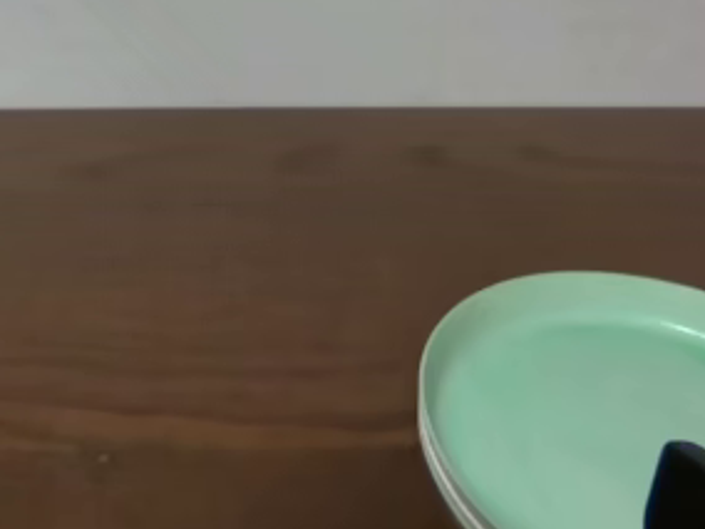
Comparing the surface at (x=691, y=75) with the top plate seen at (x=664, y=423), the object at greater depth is the surface at (x=691, y=75).
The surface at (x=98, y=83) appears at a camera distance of 0.591 m.
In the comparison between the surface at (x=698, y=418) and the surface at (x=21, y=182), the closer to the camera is the surface at (x=698, y=418).
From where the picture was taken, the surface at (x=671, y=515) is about 0.099 m away.
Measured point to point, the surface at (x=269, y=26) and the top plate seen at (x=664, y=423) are 0.379 m apart.
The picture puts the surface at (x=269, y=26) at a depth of 0.578 m.
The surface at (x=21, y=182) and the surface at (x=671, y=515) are 0.479 m apart.
